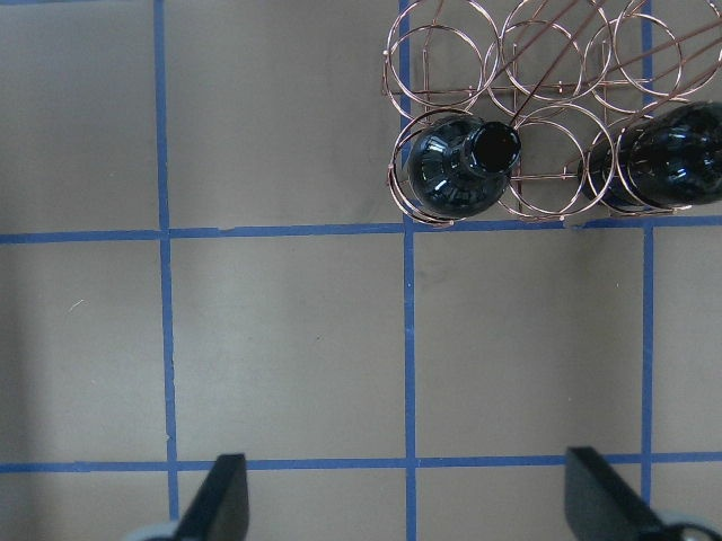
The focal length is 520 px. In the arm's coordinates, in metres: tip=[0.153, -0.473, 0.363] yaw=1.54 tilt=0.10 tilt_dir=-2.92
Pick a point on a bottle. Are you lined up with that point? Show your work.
Bottle: at (463, 158)
Going straight down, the gripper lands at: (386, 330)
Offset right in the picture ~ 0.039 m
Offset up in the picture ~ 0.119 m
Picture right, in the arm's axes = (cos(yaw), sin(yaw)) = (cos(1.54), sin(1.54)) = (0.031, 1.000)
Picture up, in the arm's axes = (-sin(yaw), cos(yaw)) = (-1.000, 0.031)
Move = offset right * picture right + offset up * picture up = 0.039 * (0.031, 1.000) + 0.119 * (-1.000, 0.031) = (-0.118, 0.043) m
New position = tip + move = (0.153, -0.473) + (-0.118, 0.043) = (0.035, -0.430) m
Length of the move = sqrt((-0.118)**2 + 0.043**2) = 0.126 m
Lined up (within 0.02 m)? 0.126 >= 0.02, so no
